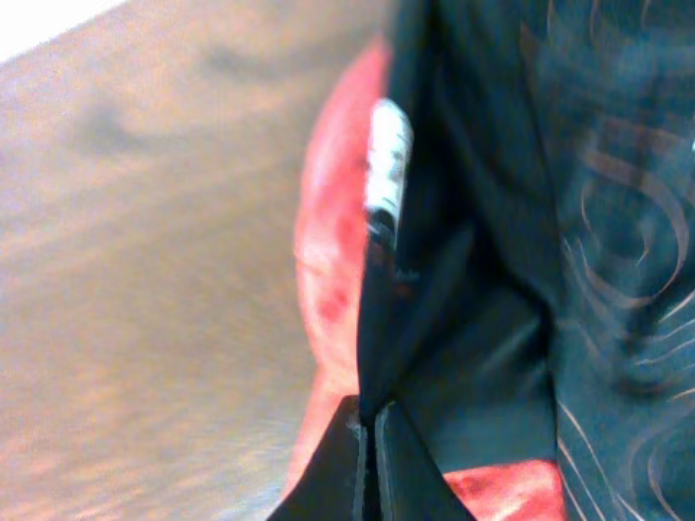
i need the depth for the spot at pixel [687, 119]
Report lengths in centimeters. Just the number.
18.7

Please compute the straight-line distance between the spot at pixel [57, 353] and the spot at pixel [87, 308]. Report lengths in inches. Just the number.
1.1

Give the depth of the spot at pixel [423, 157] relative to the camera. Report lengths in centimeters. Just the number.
21.3

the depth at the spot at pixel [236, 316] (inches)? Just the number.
9.4

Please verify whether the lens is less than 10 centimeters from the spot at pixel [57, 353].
No

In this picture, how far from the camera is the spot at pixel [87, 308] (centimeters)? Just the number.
25.7

